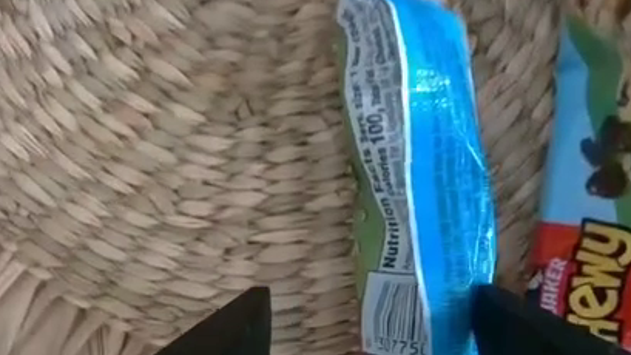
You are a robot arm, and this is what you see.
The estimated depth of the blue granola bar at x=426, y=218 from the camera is 10.9 cm.
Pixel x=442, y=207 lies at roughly 10.9 cm from the camera.
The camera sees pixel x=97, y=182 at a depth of 15.2 cm.
